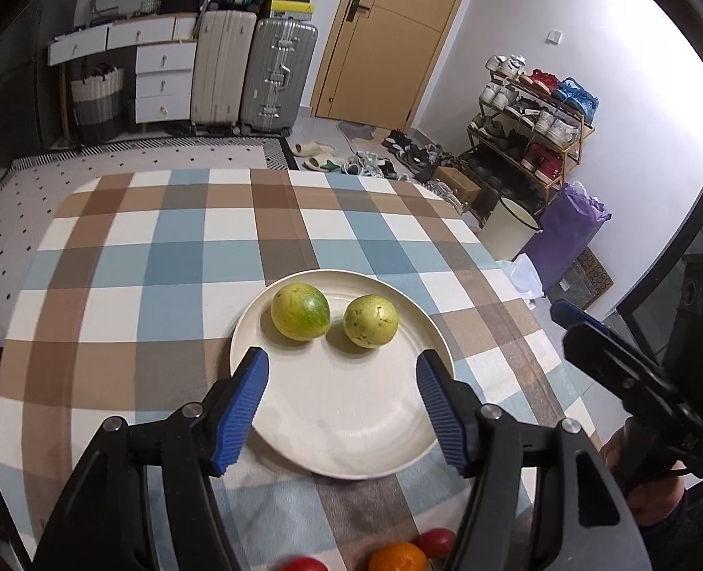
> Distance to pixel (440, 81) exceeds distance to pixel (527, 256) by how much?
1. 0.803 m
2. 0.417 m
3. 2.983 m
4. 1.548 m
1
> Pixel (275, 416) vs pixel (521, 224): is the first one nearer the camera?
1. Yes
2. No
1
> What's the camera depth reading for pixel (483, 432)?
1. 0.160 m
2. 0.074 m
2
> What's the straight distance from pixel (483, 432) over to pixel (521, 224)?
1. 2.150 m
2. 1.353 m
2
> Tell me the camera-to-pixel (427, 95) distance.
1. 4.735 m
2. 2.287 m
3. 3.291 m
2
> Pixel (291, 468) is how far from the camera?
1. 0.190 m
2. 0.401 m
1
